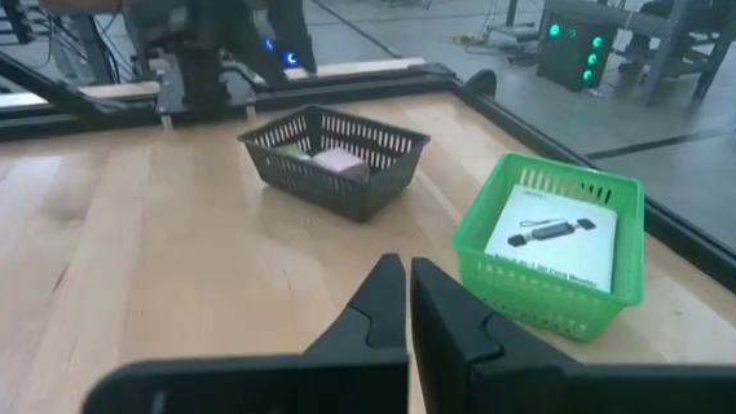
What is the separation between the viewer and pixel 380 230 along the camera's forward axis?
0.378 metres

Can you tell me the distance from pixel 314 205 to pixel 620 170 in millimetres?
2330

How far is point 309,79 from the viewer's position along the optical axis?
25.77 inches

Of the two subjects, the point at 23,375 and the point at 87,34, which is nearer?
the point at 23,375

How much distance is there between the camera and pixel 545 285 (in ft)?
0.848

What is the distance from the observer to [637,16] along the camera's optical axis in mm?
3039

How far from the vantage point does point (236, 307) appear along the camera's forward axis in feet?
0.995

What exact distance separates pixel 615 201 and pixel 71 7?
1.852 metres

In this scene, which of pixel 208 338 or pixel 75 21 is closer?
pixel 208 338

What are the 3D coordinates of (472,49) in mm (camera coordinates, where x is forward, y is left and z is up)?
(4035, -1012, 1514)

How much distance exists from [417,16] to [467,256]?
4956 mm

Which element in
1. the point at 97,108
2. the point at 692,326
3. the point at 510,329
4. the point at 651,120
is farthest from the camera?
the point at 651,120

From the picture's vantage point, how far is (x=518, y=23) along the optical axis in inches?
167.49

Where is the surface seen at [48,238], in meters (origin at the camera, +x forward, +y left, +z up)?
(0.364, 0.273, -0.027)

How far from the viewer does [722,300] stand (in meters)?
0.309

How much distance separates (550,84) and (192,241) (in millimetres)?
3706

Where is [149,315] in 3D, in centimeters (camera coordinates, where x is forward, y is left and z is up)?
(29.6, 15.3, -7.6)

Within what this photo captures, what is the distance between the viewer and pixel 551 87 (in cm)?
342.7

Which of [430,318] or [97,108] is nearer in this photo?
[430,318]

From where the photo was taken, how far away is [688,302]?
308 millimetres

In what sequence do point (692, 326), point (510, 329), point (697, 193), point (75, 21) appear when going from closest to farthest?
point (510, 329), point (692, 326), point (75, 21), point (697, 193)

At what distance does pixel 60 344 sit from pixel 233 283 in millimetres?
113

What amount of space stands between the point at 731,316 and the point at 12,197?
0.631 m
